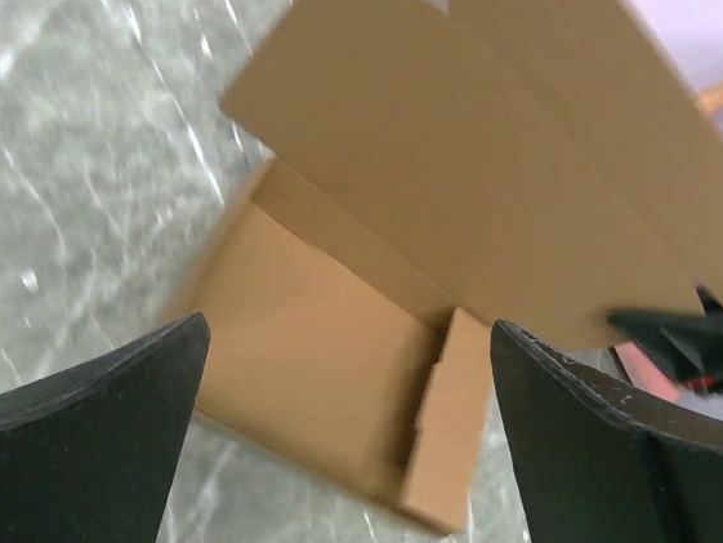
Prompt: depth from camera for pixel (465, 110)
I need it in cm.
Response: 26.6 cm

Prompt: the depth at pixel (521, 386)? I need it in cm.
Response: 12.0 cm

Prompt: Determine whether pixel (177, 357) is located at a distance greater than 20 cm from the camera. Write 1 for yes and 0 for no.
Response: 0

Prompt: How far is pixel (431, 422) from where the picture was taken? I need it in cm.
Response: 39.4 cm

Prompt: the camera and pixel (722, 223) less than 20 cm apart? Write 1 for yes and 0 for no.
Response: 0

